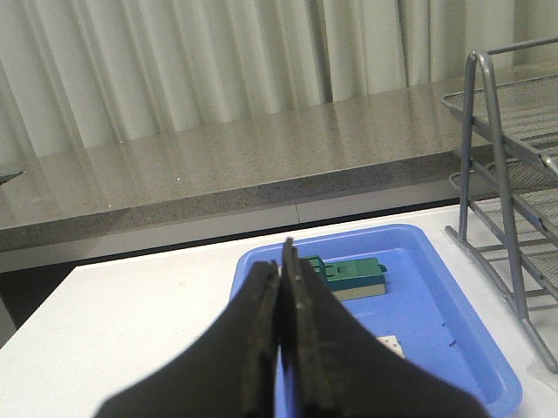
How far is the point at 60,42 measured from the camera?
1.196 meters

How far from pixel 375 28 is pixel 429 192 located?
1.903ft

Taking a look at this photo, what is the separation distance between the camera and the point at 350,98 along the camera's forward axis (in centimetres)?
120.6

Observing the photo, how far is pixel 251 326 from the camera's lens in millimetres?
84

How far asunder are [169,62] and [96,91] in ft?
0.819

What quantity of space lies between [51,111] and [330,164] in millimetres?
950

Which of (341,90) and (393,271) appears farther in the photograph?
(341,90)

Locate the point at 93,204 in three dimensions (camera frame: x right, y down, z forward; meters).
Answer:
(-0.339, 0.026, 0.784)

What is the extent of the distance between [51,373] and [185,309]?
0.170 m

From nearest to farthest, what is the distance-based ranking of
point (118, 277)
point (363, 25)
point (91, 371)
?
point (91, 371) → point (118, 277) → point (363, 25)

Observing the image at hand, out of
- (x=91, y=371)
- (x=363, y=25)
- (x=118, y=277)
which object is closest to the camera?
(x=91, y=371)

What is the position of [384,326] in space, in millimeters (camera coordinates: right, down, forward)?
(114, 149, 467)

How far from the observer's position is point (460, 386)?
0.379 m

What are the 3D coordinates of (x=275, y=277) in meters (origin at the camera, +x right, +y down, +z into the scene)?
(-0.001, 0.023, 0.110)

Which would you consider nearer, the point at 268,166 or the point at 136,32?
the point at 268,166

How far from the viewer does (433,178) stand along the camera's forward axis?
0.696 m

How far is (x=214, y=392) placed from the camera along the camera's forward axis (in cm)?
6.4

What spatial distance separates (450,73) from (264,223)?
76.4 cm

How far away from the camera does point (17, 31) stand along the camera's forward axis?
1184 millimetres

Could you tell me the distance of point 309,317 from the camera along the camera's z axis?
0.085 meters

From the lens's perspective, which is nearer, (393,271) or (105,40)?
(393,271)

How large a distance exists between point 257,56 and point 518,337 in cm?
93.3

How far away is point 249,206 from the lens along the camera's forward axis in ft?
2.384
